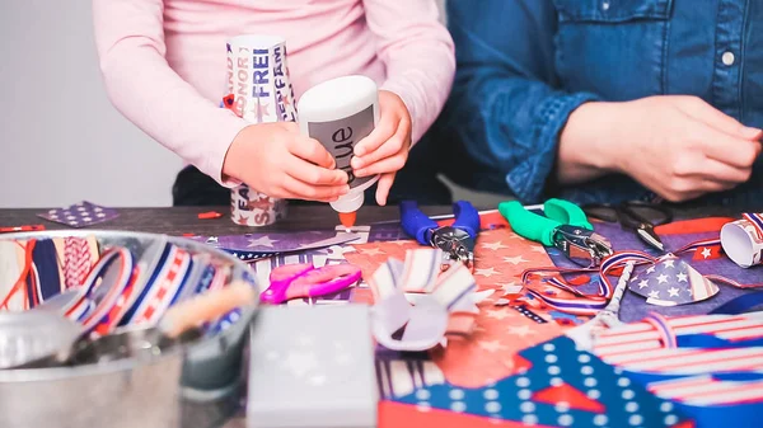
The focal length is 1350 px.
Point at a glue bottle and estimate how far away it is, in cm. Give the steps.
Position in the image: (342, 130)
Edges: (337, 78), (351, 226)
Size in the image = √((351 − 337)² + (226 − 78)²) = 149 px
Actual size ≈ 11.2 cm
Depth = focal length × actual size / size in the image = 1350 × 11.2 / 149 = 101.5 cm
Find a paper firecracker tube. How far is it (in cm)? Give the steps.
Position in the image: (258, 107)
Edges: (256, 224), (258, 36)
Size in the image = √((258 − 256)² + (224 − 36)²) = 188 px
Actual size ≈ 15.1 cm
Depth = focal length × actual size / size in the image = 1350 × 15.1 / 188 = 108.4 cm
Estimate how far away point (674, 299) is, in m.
0.96
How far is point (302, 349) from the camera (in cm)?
81.5
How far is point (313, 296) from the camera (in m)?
0.96
